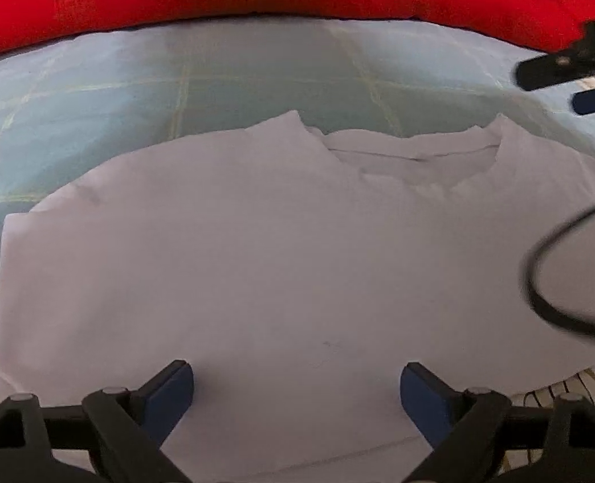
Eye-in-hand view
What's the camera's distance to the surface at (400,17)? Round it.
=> That's 0.48 m.
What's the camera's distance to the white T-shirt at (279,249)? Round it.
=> That's 0.20 m.
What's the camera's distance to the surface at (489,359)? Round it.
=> That's 0.17 m.
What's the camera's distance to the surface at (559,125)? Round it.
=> That's 0.36 m.
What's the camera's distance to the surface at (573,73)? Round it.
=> That's 0.17 m.
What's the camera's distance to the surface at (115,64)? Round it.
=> That's 0.35 m.
